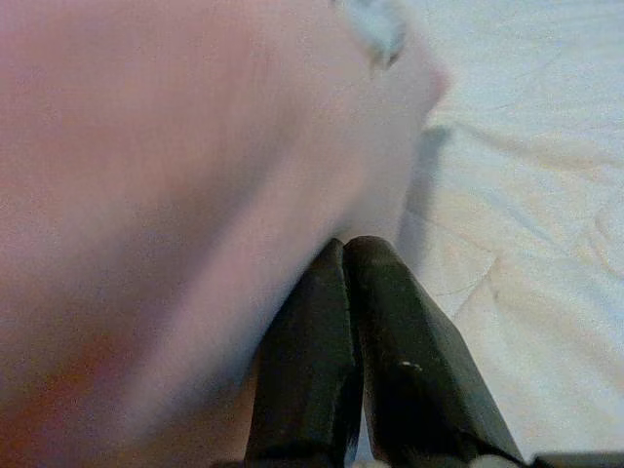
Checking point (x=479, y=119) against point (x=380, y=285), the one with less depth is point (x=380, y=285).
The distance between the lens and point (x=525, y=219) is 188 mm.
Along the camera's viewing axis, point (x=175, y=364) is 62 mm out.
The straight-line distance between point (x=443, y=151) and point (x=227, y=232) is 196 mm.
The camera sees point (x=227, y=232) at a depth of 70 mm.
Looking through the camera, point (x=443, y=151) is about 235 mm away.
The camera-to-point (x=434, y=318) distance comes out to 65 mm.
